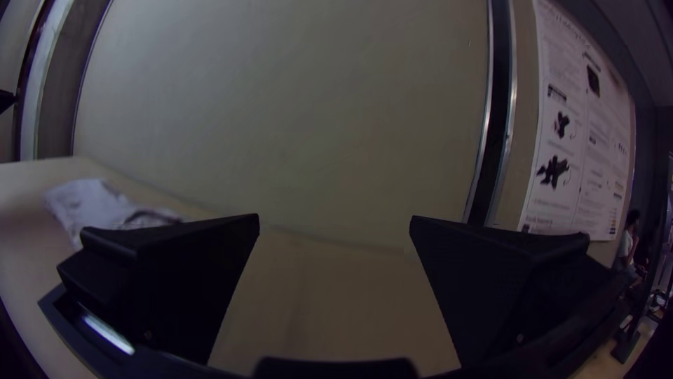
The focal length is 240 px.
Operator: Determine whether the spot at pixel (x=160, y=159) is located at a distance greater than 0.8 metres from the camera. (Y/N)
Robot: N
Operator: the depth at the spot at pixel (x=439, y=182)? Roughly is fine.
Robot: 0.57 metres
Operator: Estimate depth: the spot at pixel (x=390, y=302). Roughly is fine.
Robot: 0.34 metres
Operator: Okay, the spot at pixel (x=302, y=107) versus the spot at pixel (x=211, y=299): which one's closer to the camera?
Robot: the spot at pixel (x=211, y=299)
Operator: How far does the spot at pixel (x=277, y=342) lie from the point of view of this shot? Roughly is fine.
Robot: 0.21 metres
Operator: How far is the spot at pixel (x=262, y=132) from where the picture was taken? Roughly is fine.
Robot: 0.56 metres
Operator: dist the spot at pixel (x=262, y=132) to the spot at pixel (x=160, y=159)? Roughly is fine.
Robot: 0.33 metres
